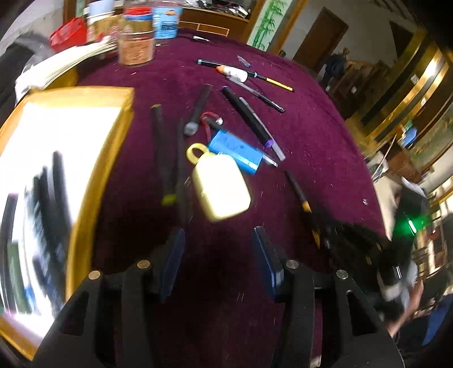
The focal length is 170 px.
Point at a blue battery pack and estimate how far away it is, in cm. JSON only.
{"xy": [247, 157], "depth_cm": 20.3}
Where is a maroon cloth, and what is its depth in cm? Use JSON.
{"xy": [219, 318], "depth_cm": 12.6}
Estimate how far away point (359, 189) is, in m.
0.285
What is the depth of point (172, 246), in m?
0.091
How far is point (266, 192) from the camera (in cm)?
20.9
